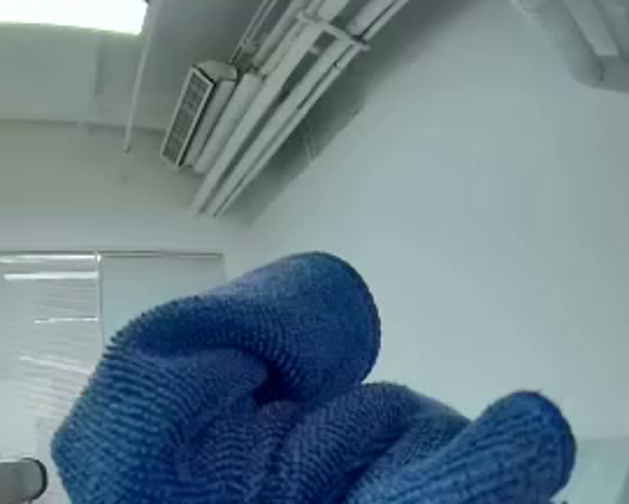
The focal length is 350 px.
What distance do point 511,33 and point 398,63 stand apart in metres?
0.659

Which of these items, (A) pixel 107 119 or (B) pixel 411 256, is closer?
(B) pixel 411 256

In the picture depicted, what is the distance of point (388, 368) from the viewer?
181.7cm

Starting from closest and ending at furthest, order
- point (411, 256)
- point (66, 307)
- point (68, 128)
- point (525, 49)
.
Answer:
1. point (525, 49)
2. point (411, 256)
3. point (66, 307)
4. point (68, 128)

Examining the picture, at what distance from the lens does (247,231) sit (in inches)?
127.29

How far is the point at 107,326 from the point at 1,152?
1.725 metres

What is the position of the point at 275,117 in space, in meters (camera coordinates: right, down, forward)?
(-0.230, -0.850, 2.185)

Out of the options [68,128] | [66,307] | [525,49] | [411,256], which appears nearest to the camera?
[525,49]

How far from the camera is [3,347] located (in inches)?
69.83

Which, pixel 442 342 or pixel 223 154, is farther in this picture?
pixel 223 154

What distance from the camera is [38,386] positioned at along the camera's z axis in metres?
1.822

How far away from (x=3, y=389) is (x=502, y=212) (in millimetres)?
3065

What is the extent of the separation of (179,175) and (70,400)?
6.920ft

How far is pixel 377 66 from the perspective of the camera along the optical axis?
6.691ft

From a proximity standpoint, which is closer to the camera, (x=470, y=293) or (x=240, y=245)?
(x=470, y=293)

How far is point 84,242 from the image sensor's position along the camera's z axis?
2363mm

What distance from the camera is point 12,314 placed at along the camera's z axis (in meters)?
1.888

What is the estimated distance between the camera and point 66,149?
2.508 metres

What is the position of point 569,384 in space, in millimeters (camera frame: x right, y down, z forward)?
(956, 438, 1113)

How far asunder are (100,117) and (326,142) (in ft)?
5.753

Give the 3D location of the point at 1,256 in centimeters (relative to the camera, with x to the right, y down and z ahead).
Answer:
(-225.1, -6.5, 196.1)

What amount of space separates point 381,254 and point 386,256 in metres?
0.034

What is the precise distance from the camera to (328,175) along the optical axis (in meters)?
2.359
